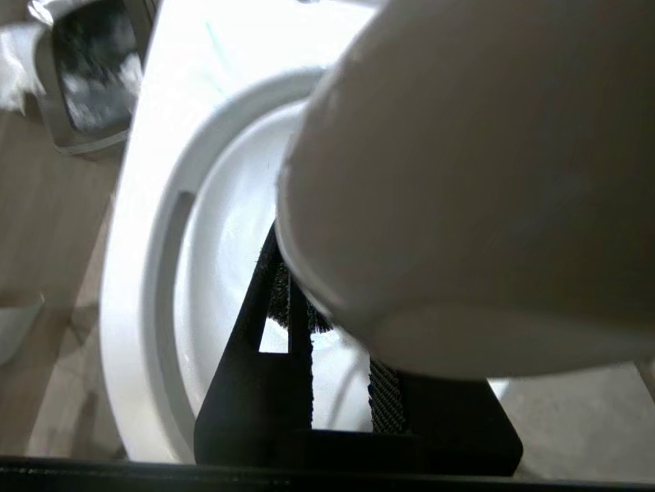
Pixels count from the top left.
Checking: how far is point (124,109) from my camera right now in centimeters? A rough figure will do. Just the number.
57
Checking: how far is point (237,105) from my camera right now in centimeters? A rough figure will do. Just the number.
39
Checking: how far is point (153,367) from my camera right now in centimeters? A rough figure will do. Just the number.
39
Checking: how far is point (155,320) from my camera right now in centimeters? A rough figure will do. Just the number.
40
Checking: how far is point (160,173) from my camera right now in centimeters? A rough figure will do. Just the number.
39
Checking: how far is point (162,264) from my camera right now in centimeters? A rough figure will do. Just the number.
41
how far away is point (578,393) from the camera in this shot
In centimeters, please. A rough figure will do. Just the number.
71
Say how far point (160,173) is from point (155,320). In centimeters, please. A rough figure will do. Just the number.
14
